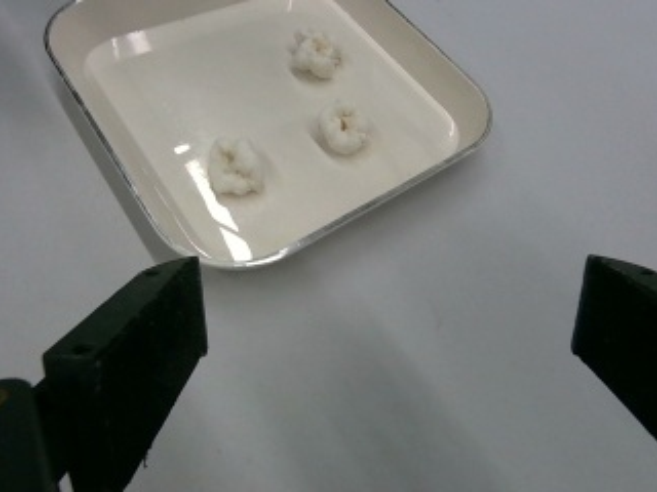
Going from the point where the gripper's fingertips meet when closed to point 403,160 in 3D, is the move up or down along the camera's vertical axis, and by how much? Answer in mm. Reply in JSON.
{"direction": "up", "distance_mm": 43}

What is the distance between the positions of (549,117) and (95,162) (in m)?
0.212

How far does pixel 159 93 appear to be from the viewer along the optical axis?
0.196 m

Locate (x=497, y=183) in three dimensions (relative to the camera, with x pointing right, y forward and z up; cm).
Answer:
(7.6, 19.7, 2.8)

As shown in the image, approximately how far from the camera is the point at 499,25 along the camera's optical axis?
25.5 cm

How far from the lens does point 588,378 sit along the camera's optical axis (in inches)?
6.21

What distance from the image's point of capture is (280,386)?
14.4 cm

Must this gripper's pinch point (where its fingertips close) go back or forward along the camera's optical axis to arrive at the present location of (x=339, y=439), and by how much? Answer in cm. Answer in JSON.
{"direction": "forward", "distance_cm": 2.6}

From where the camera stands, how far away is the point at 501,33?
0.252 meters

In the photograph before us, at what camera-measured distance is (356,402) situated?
0.144 meters

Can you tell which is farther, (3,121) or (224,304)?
(3,121)

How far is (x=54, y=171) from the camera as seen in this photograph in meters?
0.173

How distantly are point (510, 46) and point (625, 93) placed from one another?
69mm

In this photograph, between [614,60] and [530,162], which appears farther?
[614,60]

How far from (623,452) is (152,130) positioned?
21.2 centimetres

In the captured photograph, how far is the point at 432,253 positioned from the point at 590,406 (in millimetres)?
78

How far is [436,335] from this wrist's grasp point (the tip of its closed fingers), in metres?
0.059

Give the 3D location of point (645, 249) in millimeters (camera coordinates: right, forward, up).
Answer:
(141, 190, -1)

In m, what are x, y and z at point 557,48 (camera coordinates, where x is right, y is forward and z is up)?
(0.134, 0.253, 0.116)

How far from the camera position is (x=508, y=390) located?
0.498ft

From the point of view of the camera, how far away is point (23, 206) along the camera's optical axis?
16.4cm

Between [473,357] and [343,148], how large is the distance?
0.096 m

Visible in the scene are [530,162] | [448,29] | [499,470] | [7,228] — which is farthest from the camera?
[448,29]

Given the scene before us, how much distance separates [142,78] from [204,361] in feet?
0.426

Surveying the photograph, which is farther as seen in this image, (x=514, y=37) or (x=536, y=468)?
(x=514, y=37)

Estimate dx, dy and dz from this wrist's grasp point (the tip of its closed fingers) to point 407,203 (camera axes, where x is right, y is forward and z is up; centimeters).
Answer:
(1.9, 7.4, 2.4)

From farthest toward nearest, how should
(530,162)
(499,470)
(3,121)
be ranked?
(530,162) → (3,121) → (499,470)
